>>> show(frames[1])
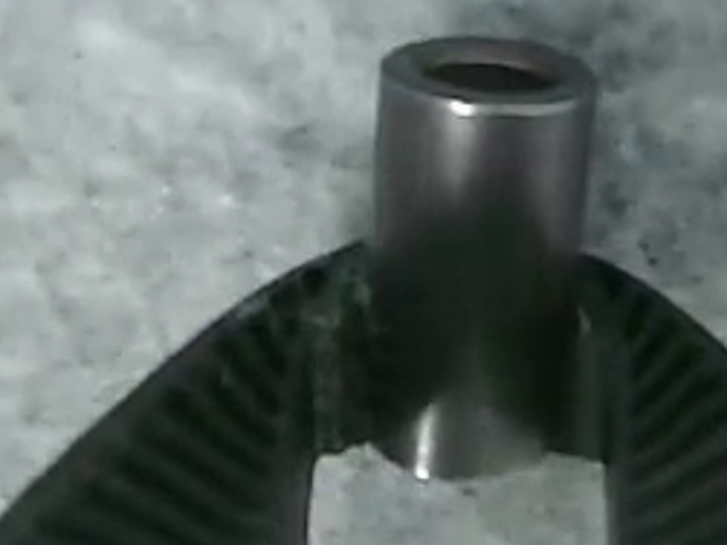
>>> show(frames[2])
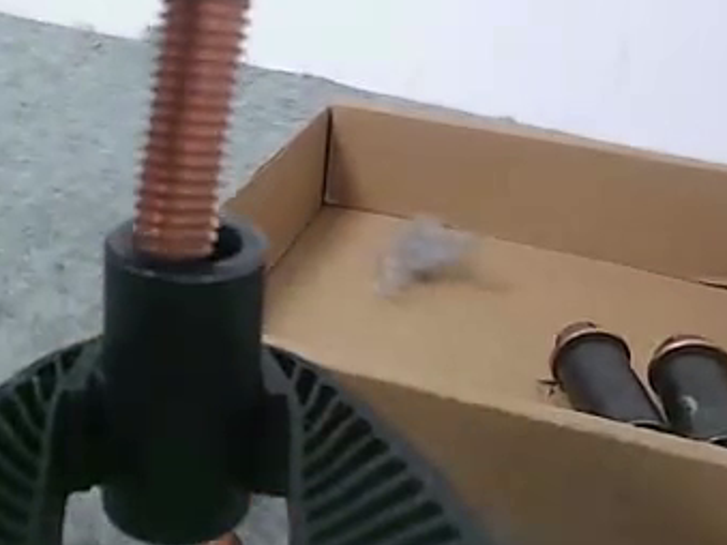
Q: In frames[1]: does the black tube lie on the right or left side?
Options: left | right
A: right
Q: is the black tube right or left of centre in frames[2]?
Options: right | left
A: left
